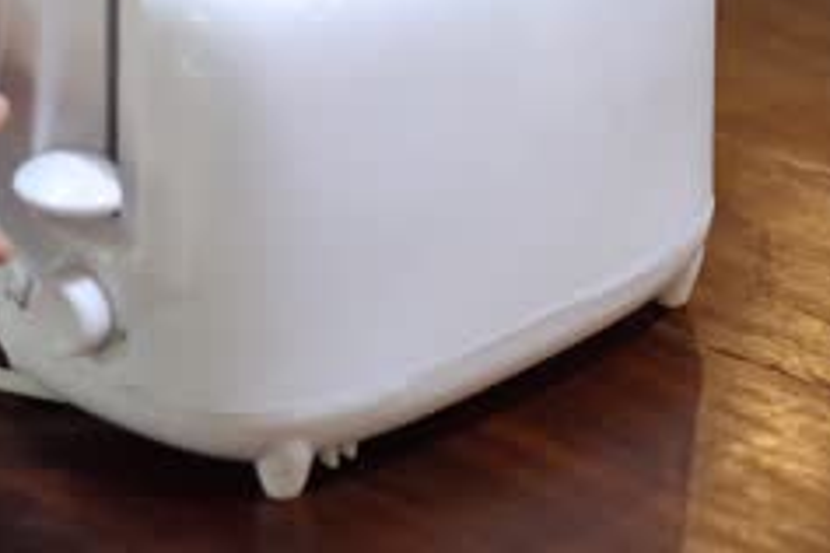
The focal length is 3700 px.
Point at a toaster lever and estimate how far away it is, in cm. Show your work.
Position in the image: (68, 187)
Edge pixels: (15, 180), (120, 194)
Size in the image = √((120 - 15)² + (194 - 180)²) = 106 px
Physical size ≈ 3.2 cm
Distance = focal length × physical size / size in the image = 3700 × 3.2 / 106 = 111.7 cm
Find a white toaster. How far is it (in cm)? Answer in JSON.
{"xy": [351, 96], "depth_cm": 109.8}
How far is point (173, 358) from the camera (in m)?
1.14
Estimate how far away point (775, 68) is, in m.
1.43
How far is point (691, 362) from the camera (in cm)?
123.5
